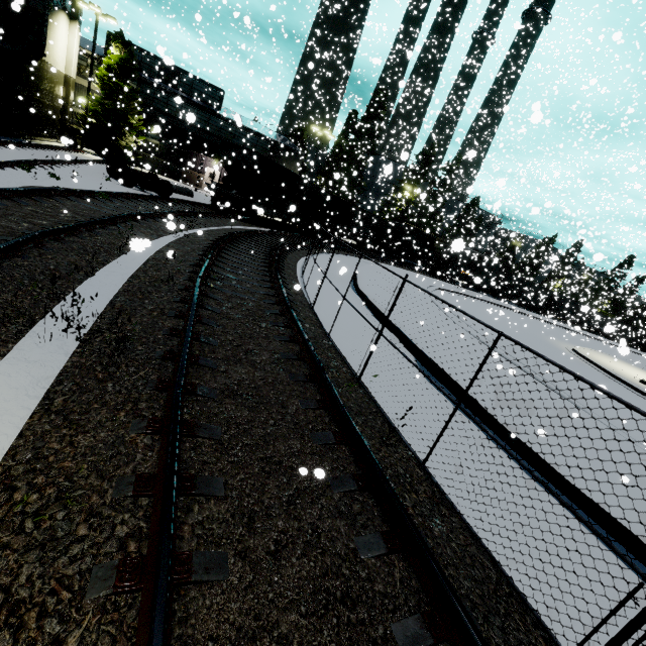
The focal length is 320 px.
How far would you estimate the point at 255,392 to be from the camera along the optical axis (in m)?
4.38

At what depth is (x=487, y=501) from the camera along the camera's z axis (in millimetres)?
4262

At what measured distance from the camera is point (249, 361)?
5.07 metres

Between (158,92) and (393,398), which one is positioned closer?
(393,398)

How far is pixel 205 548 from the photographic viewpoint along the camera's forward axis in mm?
2355

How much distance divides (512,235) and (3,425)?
11.7 meters

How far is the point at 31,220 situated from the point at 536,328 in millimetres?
36758

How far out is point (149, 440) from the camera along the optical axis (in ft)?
9.91

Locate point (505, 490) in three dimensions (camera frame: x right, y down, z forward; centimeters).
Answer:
(261, 240, 463)

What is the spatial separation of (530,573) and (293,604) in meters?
2.77

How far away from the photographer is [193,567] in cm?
218

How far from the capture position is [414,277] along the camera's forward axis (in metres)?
31.4

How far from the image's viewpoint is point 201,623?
1964 millimetres

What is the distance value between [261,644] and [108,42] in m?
44.7

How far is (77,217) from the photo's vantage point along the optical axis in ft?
28.8

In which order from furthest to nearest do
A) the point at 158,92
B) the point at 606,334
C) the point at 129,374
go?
the point at 606,334 > the point at 158,92 > the point at 129,374

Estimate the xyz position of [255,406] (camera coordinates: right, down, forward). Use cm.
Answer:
(-85, 106, 410)

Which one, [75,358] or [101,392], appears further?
[75,358]

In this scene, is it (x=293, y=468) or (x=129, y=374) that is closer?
(x=293, y=468)

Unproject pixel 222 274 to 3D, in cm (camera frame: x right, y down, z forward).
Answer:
(-275, -134, 884)

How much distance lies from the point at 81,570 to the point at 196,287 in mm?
5161

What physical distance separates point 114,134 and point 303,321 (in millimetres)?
30901

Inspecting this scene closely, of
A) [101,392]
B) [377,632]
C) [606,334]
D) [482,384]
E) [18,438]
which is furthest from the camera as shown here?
[606,334]
